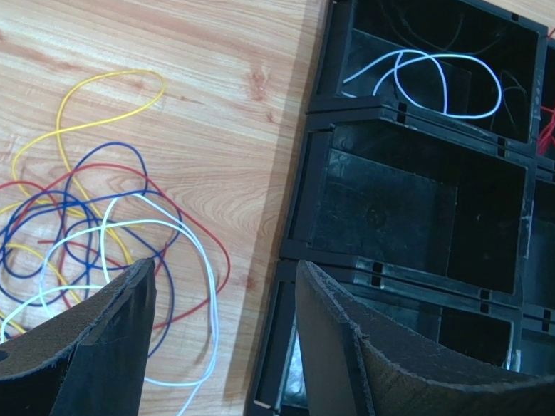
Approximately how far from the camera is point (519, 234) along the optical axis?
0.37m

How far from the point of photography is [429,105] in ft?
1.50

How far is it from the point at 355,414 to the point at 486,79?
440 mm

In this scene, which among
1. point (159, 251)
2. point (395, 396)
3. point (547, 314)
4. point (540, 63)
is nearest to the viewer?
point (395, 396)

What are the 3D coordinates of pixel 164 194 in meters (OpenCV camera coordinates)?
(-0.090, -0.011, 0.358)

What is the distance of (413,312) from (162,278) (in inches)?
8.65

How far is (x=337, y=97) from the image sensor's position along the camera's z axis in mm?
372

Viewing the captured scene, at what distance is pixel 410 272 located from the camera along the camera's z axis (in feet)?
1.09

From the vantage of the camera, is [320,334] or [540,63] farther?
[540,63]

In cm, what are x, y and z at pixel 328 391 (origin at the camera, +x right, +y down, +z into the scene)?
(1.1, 4.1, 10.3)

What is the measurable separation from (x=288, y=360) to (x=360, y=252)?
0.400 ft

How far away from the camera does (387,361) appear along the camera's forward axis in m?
0.07

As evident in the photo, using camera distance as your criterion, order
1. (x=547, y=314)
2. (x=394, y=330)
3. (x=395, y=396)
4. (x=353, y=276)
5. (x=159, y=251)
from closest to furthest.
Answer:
(x=395, y=396) < (x=394, y=330) < (x=353, y=276) < (x=159, y=251) < (x=547, y=314)

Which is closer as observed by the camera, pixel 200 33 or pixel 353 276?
pixel 353 276

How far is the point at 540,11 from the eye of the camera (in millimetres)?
543

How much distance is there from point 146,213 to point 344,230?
0.17 metres

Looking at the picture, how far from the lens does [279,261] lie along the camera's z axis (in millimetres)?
353

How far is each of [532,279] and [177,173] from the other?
0.36 metres

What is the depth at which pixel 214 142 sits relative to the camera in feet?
1.25

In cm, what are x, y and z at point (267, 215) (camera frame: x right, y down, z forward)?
(-0.9, 0.6, 38.8)

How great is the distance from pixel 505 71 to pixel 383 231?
18.1cm

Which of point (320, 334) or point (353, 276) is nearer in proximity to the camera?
point (320, 334)

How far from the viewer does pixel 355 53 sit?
438 mm
